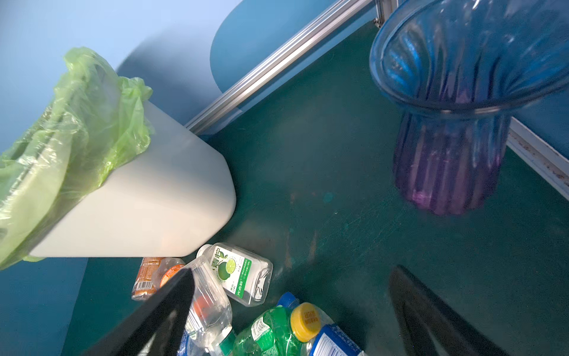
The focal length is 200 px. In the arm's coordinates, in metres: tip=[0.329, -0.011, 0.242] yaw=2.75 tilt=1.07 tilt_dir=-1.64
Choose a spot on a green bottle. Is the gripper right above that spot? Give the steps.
Green bottle: at (277, 334)
Where the gripper would land: (370, 282)
Error right in the picture ~ -0.103 m
Error up in the picture ~ -0.050 m
Picture right, in the arm's axes = (cos(yaw), sin(yaw)) = (cos(2.75), sin(2.75)) = (-0.924, 0.382)
Picture up, in the arm's axes = (-sin(yaw), cos(yaw)) = (-0.382, -0.924)
Move = error right * picture right + error up * picture up = -0.103 * (-0.924, 0.382) + (-0.050) * (-0.382, -0.924) = (0.114, 0.007) m
Target = tip + move = (0.329, -0.011) + (0.114, 0.007) = (0.443, -0.004) m
Distance to move = sqrt(0.114**2 + 0.007**2) = 0.114 m
Lined up (within 0.02 m)? 0.114 >= 0.02, so no
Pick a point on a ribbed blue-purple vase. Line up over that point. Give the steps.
Ribbed blue-purple vase: at (465, 60)
Where the gripper would land: (370, 282)
Error right in the picture ~ 0.125 m
Error up in the picture ~ 0.135 m
Picture right, in the arm's axes = (cos(yaw), sin(yaw)) = (cos(2.75), sin(2.75)) = (-0.924, 0.382)
Picture up, in the arm's axes = (-sin(yaw), cos(yaw)) = (-0.382, -0.924)
Move = error right * picture right + error up * picture up = 0.125 * (-0.924, 0.382) + 0.135 * (-0.382, -0.924) = (-0.167, -0.077) m
Target = tip + move = (0.329, -0.011) + (-0.167, -0.077) = (0.162, -0.088) m
Distance to move = sqrt((-0.167)**2 + (-0.077)**2) = 0.184 m
Lined up to begin with (within 0.02 m)? 0.184 >= 0.02, so no
